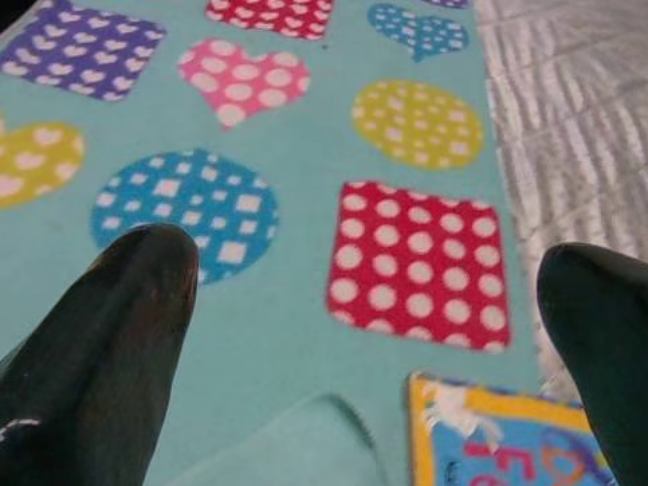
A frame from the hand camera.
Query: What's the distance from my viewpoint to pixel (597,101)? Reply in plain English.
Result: In camera coordinates, pixel (597,101) has a depth of 61.7 centimeters.
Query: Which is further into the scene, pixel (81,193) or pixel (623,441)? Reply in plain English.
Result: Measured from the camera, the farther of pixel (81,193) and pixel (623,441) is pixel (81,193).
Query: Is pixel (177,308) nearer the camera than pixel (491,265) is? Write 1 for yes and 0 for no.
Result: 1
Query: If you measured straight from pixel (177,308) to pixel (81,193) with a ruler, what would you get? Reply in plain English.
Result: The real-world distance between pixel (177,308) and pixel (81,193) is approximately 33.9 centimeters.
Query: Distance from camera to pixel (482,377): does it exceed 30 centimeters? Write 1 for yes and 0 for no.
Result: 1
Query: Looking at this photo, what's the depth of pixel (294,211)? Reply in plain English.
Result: Relative to the camera, pixel (294,211) sits at a depth of 41.9 centimeters.
